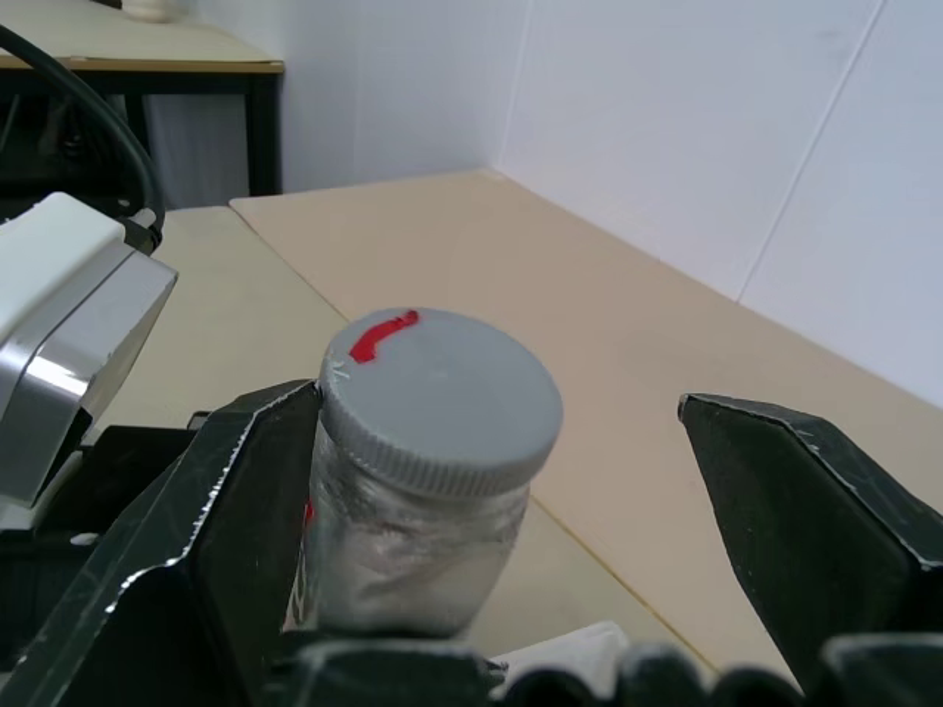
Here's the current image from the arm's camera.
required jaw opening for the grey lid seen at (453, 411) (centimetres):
4.1
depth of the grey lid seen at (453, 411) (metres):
0.093
